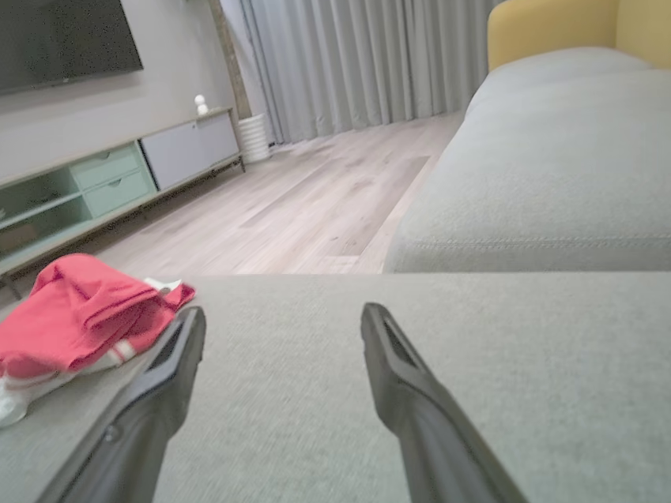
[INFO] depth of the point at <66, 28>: 201.5 cm
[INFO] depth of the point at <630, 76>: 111.2 cm
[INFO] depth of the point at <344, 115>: 369.2 cm
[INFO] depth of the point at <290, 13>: 348.1 cm
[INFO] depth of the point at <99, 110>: 227.0 cm
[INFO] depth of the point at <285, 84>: 375.1 cm
